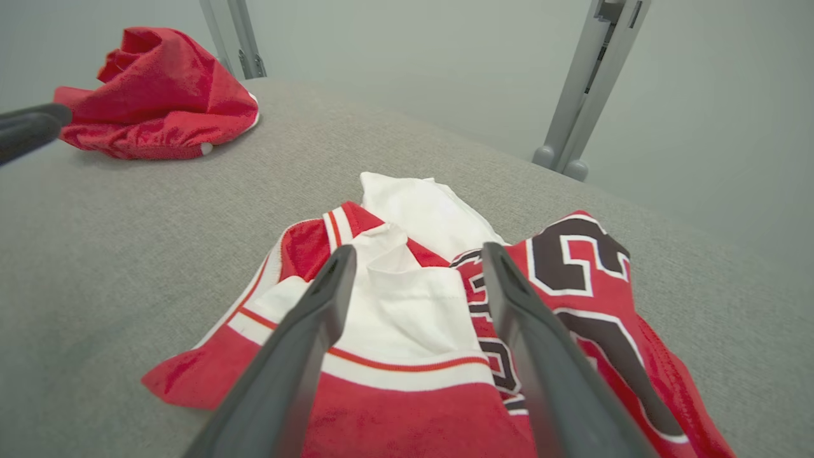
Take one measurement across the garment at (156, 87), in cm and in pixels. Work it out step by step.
Actual size: about 13.1 cm
Edges: (156, 28), (156, 159)
Apparent size = 159 - 28 = 131 px
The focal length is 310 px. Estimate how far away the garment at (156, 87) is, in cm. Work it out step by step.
Distance = focal length * actual size / apparent size = 310 * 13.1 / 131 = 31.0 cm
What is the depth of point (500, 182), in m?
0.329
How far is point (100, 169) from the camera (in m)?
0.336
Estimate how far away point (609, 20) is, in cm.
47.5
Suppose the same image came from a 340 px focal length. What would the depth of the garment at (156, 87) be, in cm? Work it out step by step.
Distance = focal length * actual size / apparent size = 340 * 13.1 / 131 = 34.0 cm
